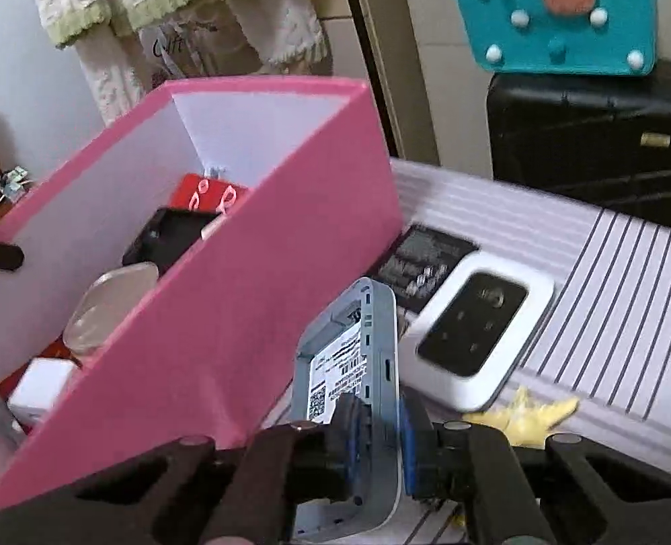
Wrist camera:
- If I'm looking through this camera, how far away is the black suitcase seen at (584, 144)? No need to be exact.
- 70 cm
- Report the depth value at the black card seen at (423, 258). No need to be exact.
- 31 cm
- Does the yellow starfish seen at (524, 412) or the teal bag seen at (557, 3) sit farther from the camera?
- The teal bag
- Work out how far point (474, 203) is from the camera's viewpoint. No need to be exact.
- 34 cm
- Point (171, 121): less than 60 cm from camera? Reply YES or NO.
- YES
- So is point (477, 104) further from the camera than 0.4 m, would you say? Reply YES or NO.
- YES
